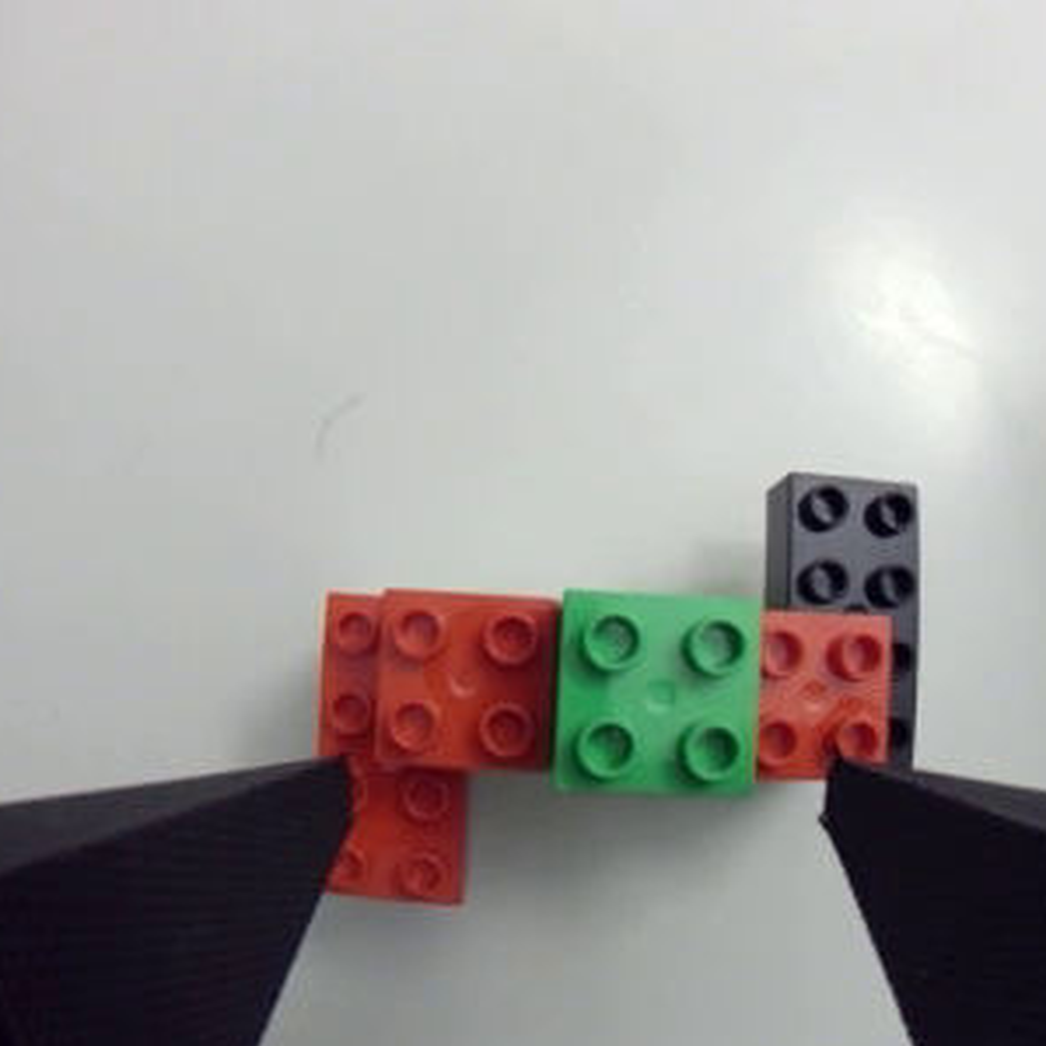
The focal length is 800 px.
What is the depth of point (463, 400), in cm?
22.1
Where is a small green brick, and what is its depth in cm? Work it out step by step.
Pixel: (655, 648)
Opposite edges: (559, 689), (758, 698)
Apparent size = sqrt((758 - 559)^2 + (698 - 689)^2) = 199 px
Actual size ≈ 3.1 cm
Depth = focal length * actual size / apparent size = 800 * 3.1 / 199 = 12.5 cm
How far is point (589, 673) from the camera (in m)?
0.119
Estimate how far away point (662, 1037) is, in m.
0.203
